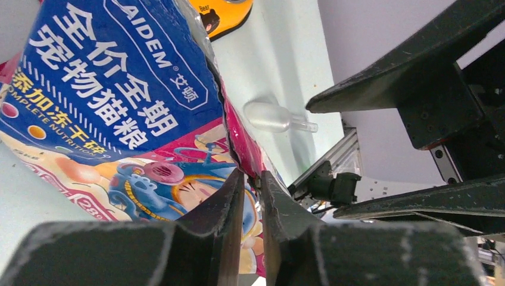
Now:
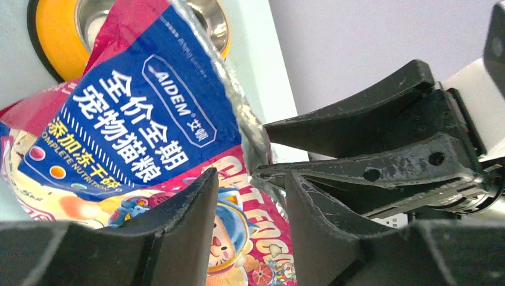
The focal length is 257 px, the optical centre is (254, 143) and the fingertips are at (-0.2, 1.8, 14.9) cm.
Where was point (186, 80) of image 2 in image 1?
[159, 19]
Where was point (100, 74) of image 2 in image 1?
[53, 9]
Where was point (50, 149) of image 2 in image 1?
[22, 106]
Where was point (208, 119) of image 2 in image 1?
[195, 75]
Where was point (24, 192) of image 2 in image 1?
[16, 150]
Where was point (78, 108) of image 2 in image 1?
[37, 55]
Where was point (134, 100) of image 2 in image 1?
[101, 46]
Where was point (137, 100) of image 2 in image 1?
[106, 46]
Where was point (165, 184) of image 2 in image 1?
[155, 153]
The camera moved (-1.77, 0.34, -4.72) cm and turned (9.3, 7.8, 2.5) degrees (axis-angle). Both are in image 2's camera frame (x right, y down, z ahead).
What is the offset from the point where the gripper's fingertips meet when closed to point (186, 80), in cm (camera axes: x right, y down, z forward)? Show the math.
Match in image 1: (159, 19)
Lens distortion: small
Corrected for the turn = (159, 19) rotated by (-9.3, -7.8, -2.5) degrees = (120, 66)
Parallax in x = 120 − 186 = -66 px
Pixels from centre = 120 − 254 = -134 px
Depth = (focal length × move right − pixels from centre × move ahead) ÷ parallax = (257 × (-1.77) − (-134) × (-4.72)) ÷ (-66) = (-454.89 − 632.48) ÷ (-66) = -1087.37 ÷ (-66) = 16.5 cm
Right of the camera = (x − centre x) × depth ÷ focal length = (186 − 254) × 16.5 ÷ 257 = -4.4 cm
Down from the camera = (y − centre y) × depth ÷ focal length = (80 − 143) × 16.5 ÷ 257 = -4.0 cm
Offset = (right, down, depth) − fingertips = (-4.4, -4.0, 16.5) − (-0.2, 1.8, 14.9) = (-4.2, -5.8, 1.6) cm
Is that point where the fingertips would close? no
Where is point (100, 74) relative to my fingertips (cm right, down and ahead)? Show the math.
Match in image 1: (53, 9)
Lens distortion: small
Corrected for the turn = (53, 9) rotated by (-9.3, -7.8, -2.5) degrees = (2, 55)
Parallax in x = 2 − 100 = -98 px
Pixels from centre = 2 − 254 = -252 px
Depth = (focal length × move right − pixels from centre × move ahead) ÷ parallax = (257 × (-1.77) − (-252) × (-4.72)) ÷ (-98) = (-454.89 − 1189.44) ÷ (-98) = -1644.33 ÷ (-98) = 16.8 cm
Right of the camera = (x − centre x) × depth ÷ focal length = (100 − 254) × 16.8 ÷ 257 = -10.1 cm
Down from the camera = (y − centre y) × depth ÷ focal length = (74 − 143) × 16.8 ÷ 257 = -4.5 cm
Offset = (right, down, depth) − fingertips = (-10.1, -4.5, 16.8) − (-0.2, 1.8, 14.9) = (-9.9, -6.3, 1.9) cm
Is that point where the fingertips would close? no
